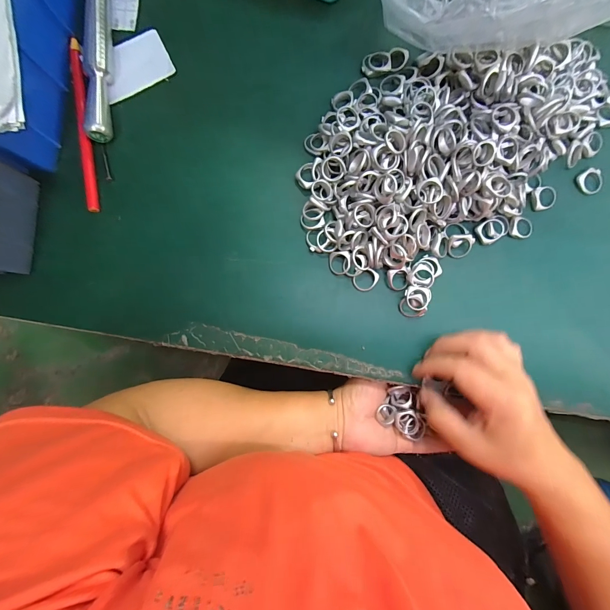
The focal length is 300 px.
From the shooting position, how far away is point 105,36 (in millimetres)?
278

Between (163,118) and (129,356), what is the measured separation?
913 millimetres

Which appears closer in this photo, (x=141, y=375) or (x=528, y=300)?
(x=528, y=300)

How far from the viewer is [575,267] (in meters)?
0.286

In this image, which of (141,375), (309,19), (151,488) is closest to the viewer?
(151,488)

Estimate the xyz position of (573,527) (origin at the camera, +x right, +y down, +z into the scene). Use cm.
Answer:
(18.9, 15.7, 21.2)

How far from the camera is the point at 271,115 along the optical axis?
0.293m

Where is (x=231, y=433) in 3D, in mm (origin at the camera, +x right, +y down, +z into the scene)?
(-62, 107, 251)

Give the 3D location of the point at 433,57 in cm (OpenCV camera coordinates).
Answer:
(12.1, -23.3, 28.2)

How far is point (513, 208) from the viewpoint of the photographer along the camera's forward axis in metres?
0.274

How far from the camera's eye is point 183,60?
0.293 m

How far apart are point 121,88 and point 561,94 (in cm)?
40.5

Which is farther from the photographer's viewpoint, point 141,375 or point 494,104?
point 141,375

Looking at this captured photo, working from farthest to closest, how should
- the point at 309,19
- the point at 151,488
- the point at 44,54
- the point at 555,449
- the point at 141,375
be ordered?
the point at 141,375
the point at 309,19
the point at 44,54
the point at 555,449
the point at 151,488

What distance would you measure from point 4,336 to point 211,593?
136.5 centimetres

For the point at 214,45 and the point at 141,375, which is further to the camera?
the point at 141,375

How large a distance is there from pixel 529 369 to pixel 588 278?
105 millimetres

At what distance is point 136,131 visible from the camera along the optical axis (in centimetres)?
29.1

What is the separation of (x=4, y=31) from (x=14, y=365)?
1.239 metres

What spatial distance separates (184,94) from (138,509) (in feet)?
1.118

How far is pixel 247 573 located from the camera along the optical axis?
13.1 centimetres

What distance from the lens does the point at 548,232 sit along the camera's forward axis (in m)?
0.285

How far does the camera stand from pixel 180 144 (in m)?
0.290
